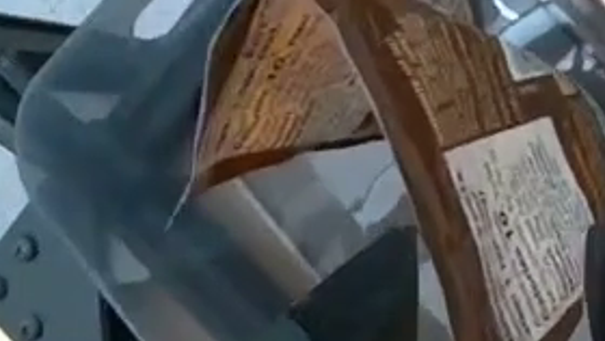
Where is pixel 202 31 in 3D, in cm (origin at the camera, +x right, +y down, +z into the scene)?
(-2.6, -3.8, 19.9)

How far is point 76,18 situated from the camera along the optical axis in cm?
130.0

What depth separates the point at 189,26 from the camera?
7.72 inches

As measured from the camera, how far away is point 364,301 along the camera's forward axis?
7.8 centimetres

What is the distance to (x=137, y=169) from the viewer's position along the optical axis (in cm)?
21.5

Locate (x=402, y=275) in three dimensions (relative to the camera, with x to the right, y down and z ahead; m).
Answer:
(0.013, 0.013, 0.087)

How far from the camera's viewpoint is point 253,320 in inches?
9.43

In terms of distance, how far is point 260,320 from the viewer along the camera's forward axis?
0.241m

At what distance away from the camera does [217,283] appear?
0.785 ft

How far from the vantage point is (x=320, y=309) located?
77 mm

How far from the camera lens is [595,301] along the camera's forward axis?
3.85 inches

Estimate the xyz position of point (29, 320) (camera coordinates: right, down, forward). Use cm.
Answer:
(-9.3, 5.2, 26.8)

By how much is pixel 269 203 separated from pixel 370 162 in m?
0.040
